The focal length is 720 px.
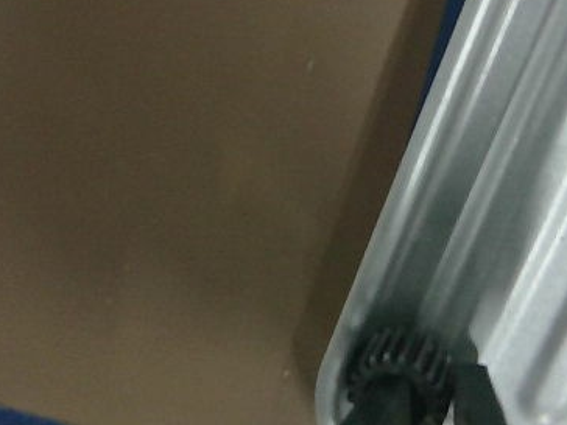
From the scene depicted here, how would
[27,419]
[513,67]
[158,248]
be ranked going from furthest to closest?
1. [27,419]
2. [158,248]
3. [513,67]

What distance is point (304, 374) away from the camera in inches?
6.68

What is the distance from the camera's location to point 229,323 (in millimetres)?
168

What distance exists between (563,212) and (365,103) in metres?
0.046

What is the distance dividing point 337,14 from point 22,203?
82mm

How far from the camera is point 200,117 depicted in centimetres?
15.2

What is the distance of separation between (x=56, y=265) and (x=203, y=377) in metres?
0.042

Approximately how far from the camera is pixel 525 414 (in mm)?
162

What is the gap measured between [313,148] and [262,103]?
1.4cm

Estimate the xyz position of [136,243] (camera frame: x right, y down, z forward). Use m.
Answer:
(-0.032, 0.007, 0.166)

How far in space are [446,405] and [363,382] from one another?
1.8cm

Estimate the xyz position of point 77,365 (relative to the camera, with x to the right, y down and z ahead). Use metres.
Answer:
(-0.048, 0.035, 0.180)

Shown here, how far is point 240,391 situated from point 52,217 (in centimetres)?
5.8

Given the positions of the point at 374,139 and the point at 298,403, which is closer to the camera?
the point at 374,139

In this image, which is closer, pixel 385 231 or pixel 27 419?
pixel 385 231

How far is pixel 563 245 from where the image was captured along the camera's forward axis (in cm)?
14.6

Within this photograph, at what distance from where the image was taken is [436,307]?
15.6cm

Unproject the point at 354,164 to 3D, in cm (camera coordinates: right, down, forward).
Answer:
(1.5, -1.0, 14.9)

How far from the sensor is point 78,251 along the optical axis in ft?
0.555

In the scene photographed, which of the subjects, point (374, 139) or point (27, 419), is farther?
point (27, 419)

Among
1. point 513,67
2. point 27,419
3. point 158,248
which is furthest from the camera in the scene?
point 27,419

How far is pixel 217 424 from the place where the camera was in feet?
0.586

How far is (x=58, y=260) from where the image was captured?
17.1 centimetres
